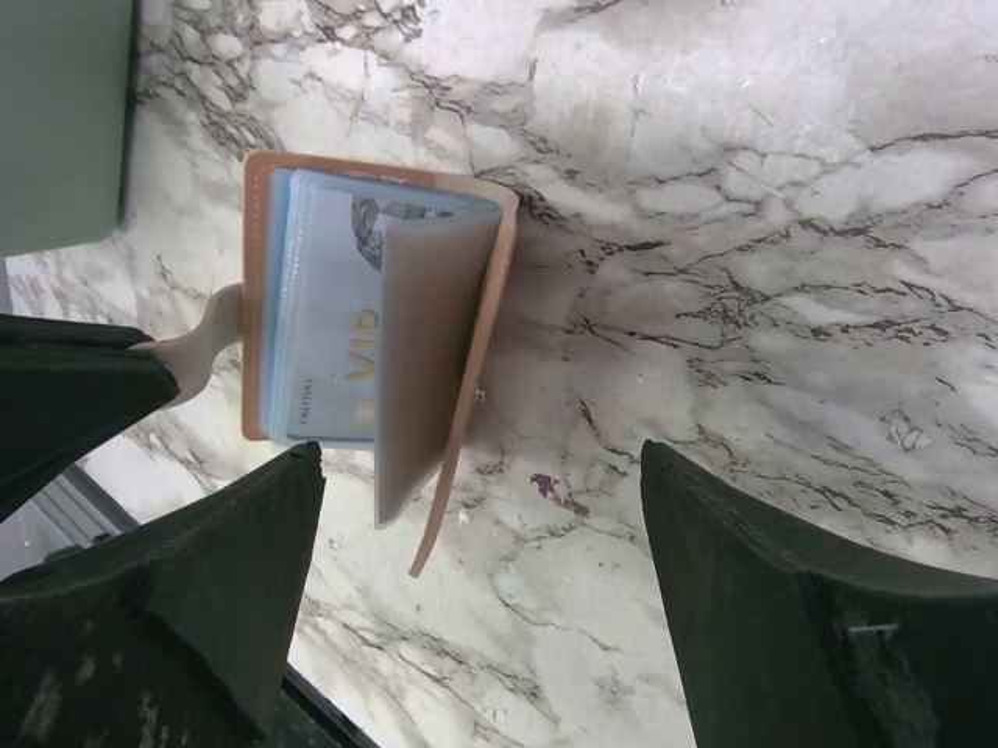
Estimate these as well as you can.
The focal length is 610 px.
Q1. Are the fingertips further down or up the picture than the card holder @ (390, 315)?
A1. Down

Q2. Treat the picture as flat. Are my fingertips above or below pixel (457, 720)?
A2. Above

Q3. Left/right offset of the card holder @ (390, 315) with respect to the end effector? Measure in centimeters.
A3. left by 2.1

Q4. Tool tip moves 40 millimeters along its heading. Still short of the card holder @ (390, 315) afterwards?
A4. No

